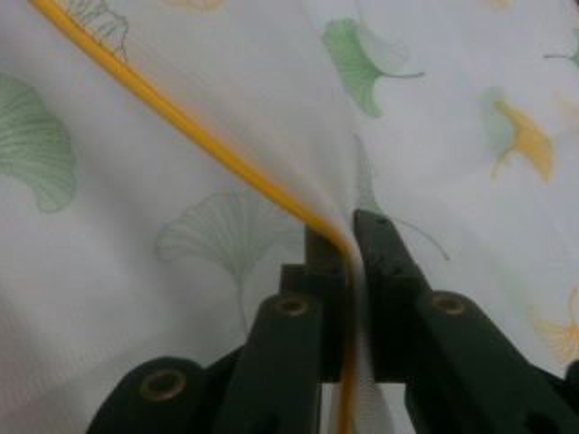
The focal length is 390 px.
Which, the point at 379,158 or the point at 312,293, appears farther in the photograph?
the point at 379,158

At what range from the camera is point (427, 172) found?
0.610 feet

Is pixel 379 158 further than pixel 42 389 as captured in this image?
Yes

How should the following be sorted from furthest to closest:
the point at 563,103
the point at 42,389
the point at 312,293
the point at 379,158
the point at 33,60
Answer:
the point at 563,103, the point at 379,158, the point at 33,60, the point at 42,389, the point at 312,293

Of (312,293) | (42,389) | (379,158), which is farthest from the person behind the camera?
(379,158)

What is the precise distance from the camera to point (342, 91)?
0.592ft

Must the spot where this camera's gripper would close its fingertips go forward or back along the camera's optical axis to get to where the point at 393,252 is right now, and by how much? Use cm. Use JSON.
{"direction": "back", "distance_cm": 2.8}

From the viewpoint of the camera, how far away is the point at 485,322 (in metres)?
0.064

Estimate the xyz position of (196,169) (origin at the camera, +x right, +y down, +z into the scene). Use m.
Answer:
(-0.032, -0.017, 0.140)

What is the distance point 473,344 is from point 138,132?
0.123m

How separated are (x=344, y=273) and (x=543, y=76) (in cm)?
25.5

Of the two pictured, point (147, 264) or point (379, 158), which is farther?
point (379, 158)

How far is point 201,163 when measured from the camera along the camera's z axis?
137 mm

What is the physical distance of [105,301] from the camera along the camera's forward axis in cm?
12.0

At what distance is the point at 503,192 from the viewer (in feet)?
0.663

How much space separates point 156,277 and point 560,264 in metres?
0.201

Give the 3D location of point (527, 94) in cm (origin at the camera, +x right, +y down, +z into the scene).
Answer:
(14.8, -7.6, 23.7)

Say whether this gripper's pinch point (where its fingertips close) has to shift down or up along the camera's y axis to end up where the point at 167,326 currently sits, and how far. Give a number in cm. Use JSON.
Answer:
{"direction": "down", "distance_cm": 2.8}

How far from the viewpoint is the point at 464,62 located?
22.2 cm

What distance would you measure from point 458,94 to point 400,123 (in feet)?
0.166

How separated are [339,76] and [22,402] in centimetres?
16.6

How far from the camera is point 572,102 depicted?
0.255m

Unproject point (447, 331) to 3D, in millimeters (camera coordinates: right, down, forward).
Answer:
(26, 19, 62)

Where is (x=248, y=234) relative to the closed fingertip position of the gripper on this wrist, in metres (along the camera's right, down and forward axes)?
(-0.029, 0.000, 0.031)

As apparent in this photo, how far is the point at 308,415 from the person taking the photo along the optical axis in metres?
0.048

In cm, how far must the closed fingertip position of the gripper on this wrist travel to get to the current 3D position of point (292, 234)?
3.6

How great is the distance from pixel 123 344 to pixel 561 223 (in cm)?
22.6
